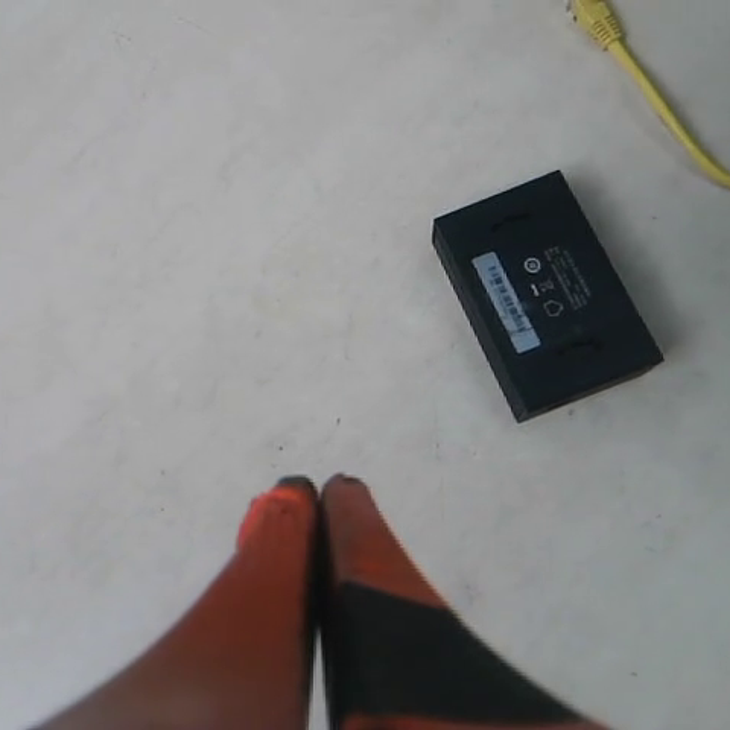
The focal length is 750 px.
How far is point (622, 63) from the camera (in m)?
0.32
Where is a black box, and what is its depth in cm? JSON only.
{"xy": [558, 327], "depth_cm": 26.7}
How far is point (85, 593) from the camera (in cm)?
28.1
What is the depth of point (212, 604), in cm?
7.9
